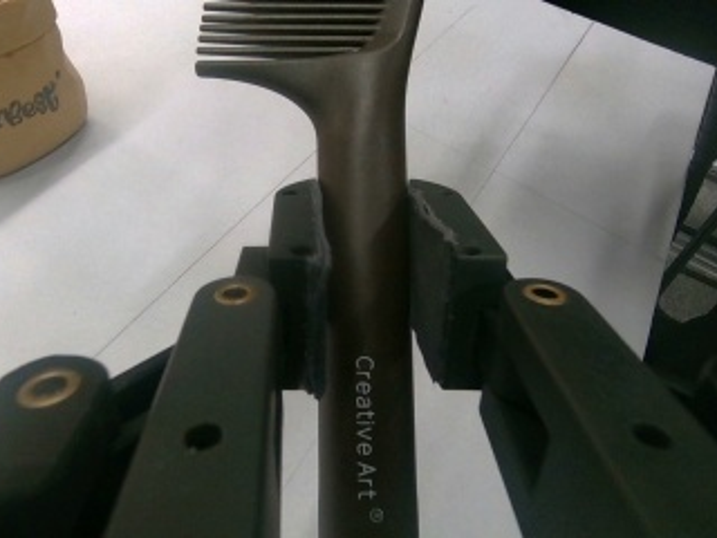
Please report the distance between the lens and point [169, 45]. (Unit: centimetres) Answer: 31.5 cm
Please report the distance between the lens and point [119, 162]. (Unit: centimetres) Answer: 25.1 cm
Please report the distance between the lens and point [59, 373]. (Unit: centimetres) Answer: 6.2 cm
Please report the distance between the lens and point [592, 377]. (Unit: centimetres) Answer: 6.3 cm
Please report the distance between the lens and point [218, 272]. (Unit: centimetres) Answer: 22.5 cm
